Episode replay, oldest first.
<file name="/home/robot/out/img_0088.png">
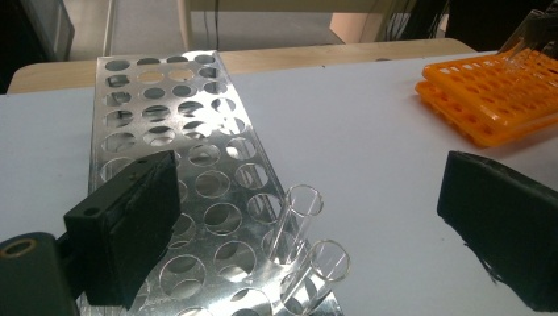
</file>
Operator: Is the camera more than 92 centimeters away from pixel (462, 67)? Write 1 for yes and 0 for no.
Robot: 0
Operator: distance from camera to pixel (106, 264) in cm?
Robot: 6.2 centimeters, roughly.
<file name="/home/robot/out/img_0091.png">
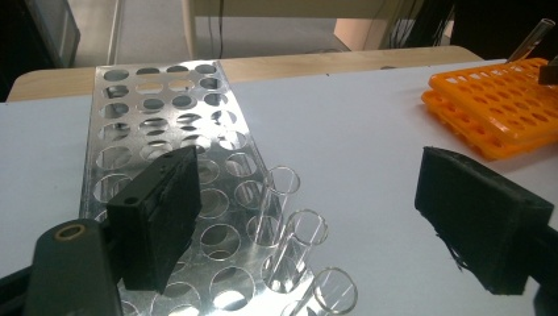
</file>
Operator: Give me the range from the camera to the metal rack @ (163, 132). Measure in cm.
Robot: It's 18.8 centimeters away.
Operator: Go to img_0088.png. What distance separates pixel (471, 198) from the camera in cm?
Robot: Close to 8.1 centimeters.
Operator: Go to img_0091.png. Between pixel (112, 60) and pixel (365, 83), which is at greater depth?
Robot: My answer is pixel (112, 60).
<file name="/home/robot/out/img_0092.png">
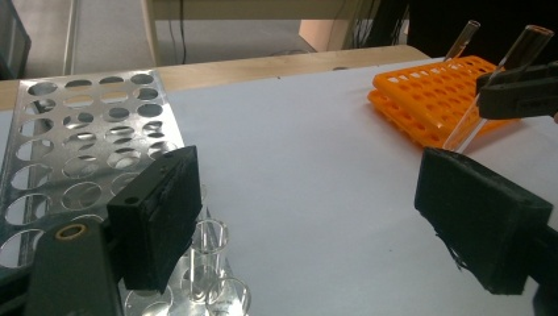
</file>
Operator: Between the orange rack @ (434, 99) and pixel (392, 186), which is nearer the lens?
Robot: Pixel (392, 186) sits closer.
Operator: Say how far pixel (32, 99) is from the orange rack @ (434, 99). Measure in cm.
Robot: Somewhere around 40.1 centimeters.
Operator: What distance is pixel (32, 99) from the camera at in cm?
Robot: Somewhere near 20.9 centimeters.
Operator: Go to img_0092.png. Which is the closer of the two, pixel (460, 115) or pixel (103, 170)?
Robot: Pixel (103, 170) is closest.
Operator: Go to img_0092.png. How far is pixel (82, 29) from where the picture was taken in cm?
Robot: Somewhere near 190.5 centimeters.
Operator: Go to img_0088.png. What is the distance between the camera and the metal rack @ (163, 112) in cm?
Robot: It's 19.9 centimeters away.
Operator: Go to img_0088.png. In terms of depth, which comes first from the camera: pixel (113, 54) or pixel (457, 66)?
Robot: Pixel (457, 66) is nearer.
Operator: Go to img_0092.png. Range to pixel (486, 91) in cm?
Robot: I'd say 18.8 centimeters.
